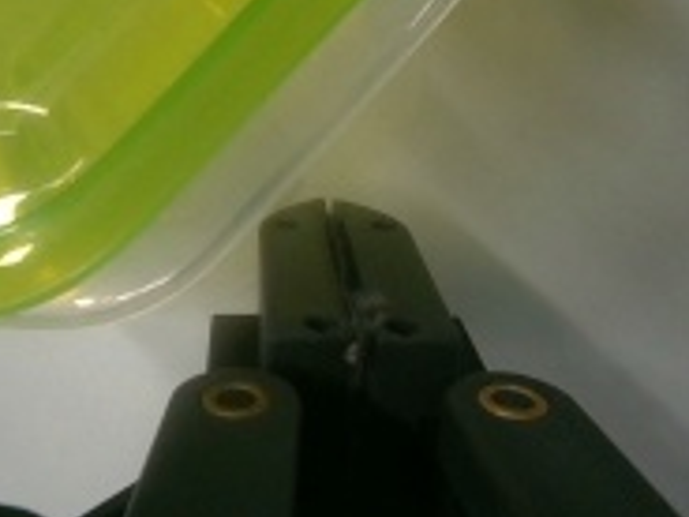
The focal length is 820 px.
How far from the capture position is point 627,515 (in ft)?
0.20

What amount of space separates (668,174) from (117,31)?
9.7 cm

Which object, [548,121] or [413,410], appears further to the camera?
[548,121]

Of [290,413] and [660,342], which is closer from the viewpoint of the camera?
[290,413]

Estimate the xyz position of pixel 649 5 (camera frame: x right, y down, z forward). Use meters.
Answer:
(0.044, -0.037, 0.123)

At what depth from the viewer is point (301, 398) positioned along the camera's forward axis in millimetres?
80

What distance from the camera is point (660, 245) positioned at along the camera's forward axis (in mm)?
113

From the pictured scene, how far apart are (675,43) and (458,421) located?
7.6cm

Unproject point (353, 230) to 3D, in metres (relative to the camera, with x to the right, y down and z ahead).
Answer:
(0.001, -0.003, 0.100)

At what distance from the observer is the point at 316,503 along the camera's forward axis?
0.08m

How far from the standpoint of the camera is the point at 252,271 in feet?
0.36

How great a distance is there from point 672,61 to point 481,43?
0.088 ft

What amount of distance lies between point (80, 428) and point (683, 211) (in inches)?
3.64

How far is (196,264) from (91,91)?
0.161 ft

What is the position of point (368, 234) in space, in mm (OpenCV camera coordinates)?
(3, -3, 103)

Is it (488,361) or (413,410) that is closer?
(413,410)

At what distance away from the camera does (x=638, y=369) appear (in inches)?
4.30

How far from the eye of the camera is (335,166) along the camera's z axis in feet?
0.36

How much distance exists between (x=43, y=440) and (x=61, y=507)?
0.01 metres

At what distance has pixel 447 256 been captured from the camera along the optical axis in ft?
0.39

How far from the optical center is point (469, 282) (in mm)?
118
